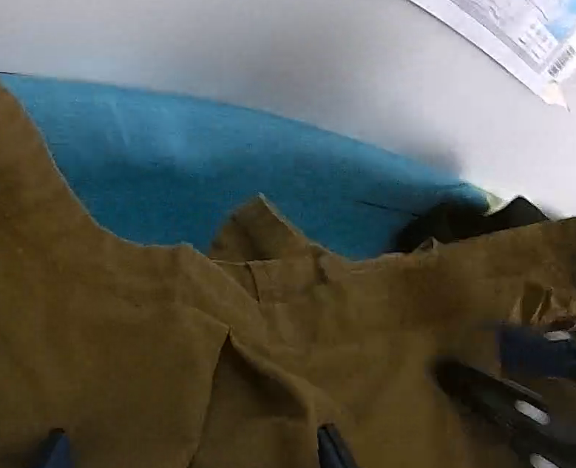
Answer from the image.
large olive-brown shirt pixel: (55, 329)
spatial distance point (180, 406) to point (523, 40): 0.272 meters.
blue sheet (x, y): (188, 159)
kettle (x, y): Not in view.
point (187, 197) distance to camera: 0.226 meters.
